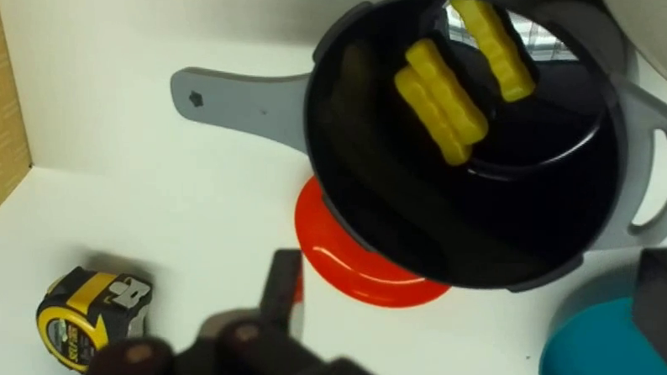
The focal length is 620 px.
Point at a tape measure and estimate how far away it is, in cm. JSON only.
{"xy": [92, 309], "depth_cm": 39.9}
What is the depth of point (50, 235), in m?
0.45
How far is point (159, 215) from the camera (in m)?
0.40
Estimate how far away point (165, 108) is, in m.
0.36
